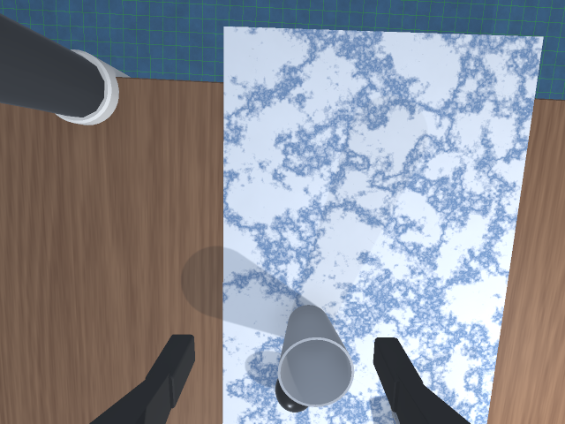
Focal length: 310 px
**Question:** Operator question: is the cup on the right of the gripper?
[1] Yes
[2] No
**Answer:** 1

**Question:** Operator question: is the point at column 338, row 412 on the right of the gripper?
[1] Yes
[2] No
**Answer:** 1

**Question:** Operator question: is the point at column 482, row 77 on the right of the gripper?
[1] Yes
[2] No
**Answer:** 1

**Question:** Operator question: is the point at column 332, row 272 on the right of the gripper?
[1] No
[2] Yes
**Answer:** 2

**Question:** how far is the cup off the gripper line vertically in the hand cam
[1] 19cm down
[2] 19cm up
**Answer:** 1

